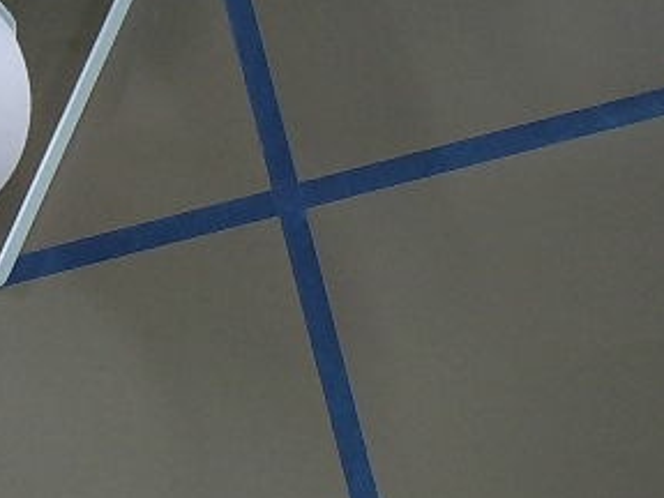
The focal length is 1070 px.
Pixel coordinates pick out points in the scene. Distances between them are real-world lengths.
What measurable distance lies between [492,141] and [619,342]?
0.086m

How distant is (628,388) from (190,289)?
162 millimetres

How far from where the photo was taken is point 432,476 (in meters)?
0.383

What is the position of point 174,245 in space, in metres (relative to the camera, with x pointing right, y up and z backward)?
(-0.058, 0.001, -0.393)

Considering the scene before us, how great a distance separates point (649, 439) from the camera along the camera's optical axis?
383 mm

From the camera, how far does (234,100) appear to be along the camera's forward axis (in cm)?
39.7

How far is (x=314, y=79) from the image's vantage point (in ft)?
1.303

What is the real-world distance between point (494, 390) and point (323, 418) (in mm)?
62

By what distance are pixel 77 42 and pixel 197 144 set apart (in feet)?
0.193

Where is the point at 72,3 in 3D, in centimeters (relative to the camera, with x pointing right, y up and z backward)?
(-9.6, 9.1, -40.0)

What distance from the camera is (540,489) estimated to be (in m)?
0.382

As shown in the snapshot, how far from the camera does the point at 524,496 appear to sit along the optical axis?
1.253 feet

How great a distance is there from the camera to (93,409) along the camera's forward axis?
388 mm

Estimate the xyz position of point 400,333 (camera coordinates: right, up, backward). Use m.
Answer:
(0.025, -0.031, -0.388)

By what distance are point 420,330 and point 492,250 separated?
39 mm

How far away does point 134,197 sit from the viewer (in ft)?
1.296

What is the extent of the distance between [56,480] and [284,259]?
11.5 cm

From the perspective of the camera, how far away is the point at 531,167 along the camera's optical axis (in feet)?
1.287
